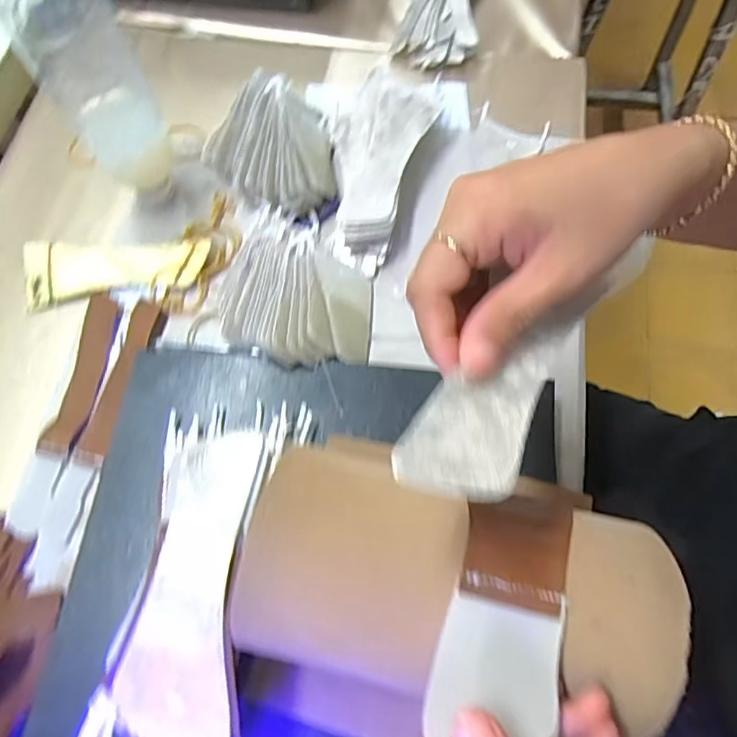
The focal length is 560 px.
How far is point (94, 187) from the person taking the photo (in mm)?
475

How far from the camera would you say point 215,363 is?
412 millimetres

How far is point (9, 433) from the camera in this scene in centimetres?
41.1

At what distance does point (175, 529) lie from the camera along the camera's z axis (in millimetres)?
283

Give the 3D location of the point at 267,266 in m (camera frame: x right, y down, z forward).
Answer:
(-0.076, -0.077, 0.420)

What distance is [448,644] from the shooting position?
0.712 ft

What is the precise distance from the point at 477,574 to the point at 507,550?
1.8cm

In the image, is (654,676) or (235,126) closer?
(654,676)

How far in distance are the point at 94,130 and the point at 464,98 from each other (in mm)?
317

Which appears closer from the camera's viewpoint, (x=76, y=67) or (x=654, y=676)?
(x=654, y=676)

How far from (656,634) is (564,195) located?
0.173 m

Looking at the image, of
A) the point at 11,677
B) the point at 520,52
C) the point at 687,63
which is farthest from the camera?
the point at 687,63

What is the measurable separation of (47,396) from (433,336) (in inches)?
13.17

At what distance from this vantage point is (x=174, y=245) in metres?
0.461

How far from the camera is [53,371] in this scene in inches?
16.95

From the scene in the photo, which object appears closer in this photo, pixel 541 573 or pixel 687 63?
pixel 541 573

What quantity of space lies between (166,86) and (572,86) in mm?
400

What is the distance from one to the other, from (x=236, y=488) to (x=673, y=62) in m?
1.565

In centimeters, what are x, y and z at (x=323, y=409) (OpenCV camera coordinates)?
(-3.2, 2.8, 39.3)

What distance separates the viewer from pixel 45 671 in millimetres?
352

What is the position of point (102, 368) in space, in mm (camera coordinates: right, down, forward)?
(-206, 0, 433)

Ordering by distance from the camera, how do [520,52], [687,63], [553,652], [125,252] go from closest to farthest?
1. [553,652]
2. [125,252]
3. [520,52]
4. [687,63]

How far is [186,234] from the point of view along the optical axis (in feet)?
1.567
